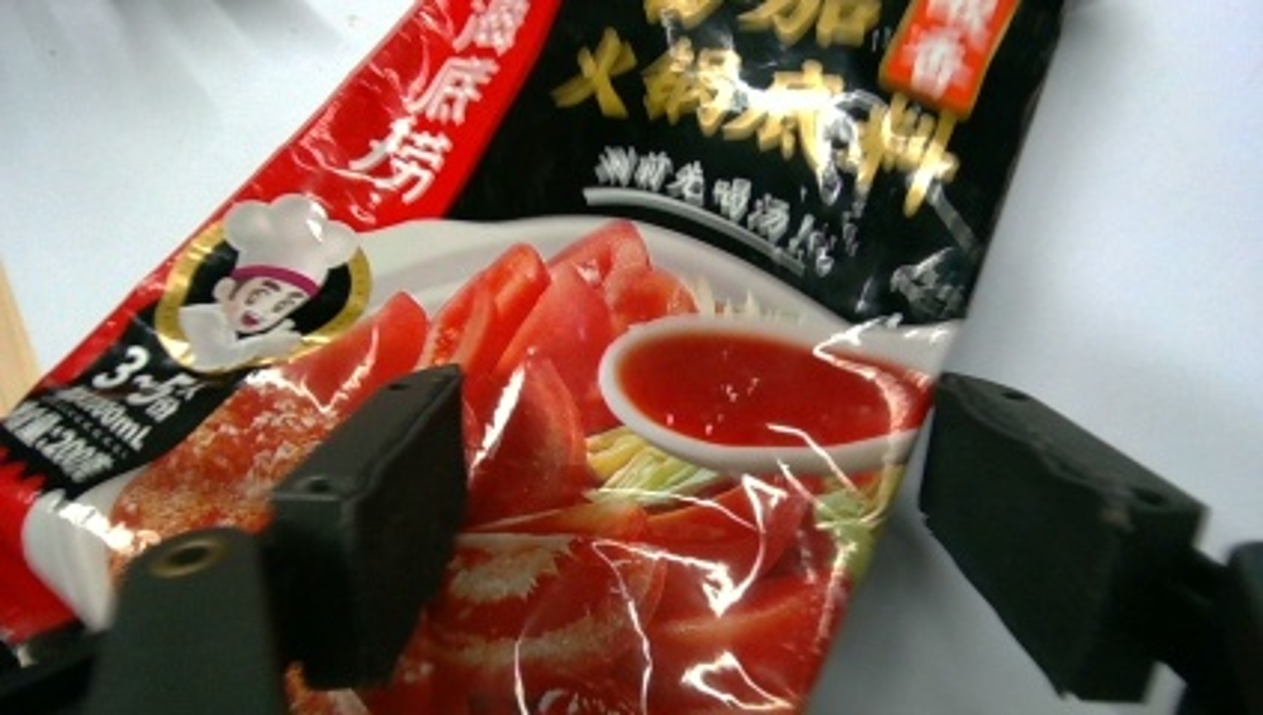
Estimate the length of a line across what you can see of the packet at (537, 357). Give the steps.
Real span ≈ 15.5 cm
Opposite edges: (67, 357), (942, 357)
Apparent span = 942 − 67 = 875 px
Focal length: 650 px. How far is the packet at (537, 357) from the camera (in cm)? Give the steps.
Depth = focal length × real span / apparent span = 650 × 15.5 / 875 = 11.5 cm
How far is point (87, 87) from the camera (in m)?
0.228
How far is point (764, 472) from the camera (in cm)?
9.6
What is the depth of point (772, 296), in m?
0.110
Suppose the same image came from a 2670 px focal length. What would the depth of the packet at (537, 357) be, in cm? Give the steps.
Depth = focal length × real span / apparent span = 2670 × 15.5 / 875 = 47.3 cm
